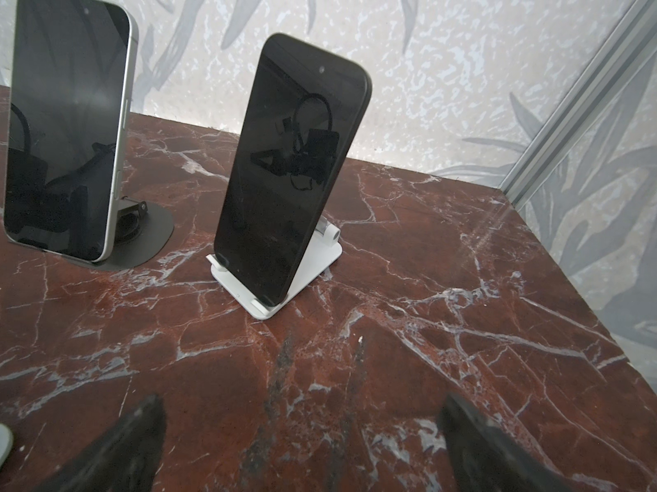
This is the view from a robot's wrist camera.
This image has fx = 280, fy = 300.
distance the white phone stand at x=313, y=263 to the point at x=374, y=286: 0.059 metres
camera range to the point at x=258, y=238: 0.184 metres
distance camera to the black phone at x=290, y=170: 0.162 metres
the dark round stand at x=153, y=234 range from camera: 0.229 metres
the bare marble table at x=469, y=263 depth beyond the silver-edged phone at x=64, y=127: 0.158 metres
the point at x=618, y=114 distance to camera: 0.376 metres
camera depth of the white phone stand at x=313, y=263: 0.241 metres
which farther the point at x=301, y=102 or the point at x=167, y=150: the point at x=167, y=150
